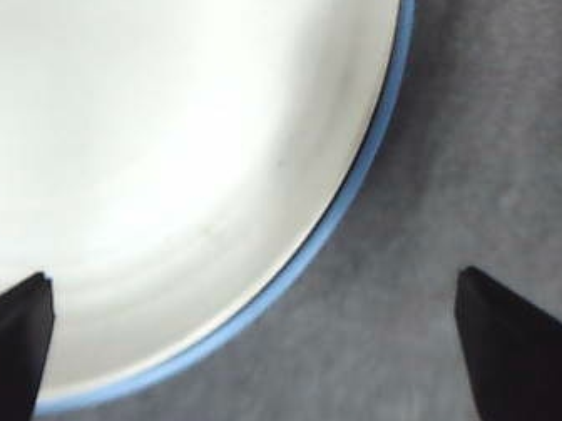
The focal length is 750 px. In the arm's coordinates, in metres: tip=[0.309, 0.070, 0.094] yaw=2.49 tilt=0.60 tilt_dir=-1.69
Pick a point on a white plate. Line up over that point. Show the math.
White plate: pixel (40, 32)
Spot straight below the gripper: (344, 272)
Offset right in the image ≈ -0.082 m
Offset up in the image ≈ 0.063 m
Image right, in the arm's axes = (cos(yaw), sin(yaw)) = (cos(2.49), sin(2.49)) = (-0.795, 0.606)
Image up, in the arm's axes = (-sin(yaw), cos(yaw)) = (-0.606, -0.795)
Move = offset right × image right + offset up × image up = -0.082 × (-0.795, 0.606) + 0.063 × (-0.606, -0.795) = (0.027, -0.100) m
Target = tip + move = (0.309, 0.070) + (0.027, -0.100) = (0.336, -0.030) m
Distance to move = √(0.027² + (-0.100)²) = 0.104 m
Lined up before the move (within 0.02 m)? 0.104 ≥ 0.02, so no
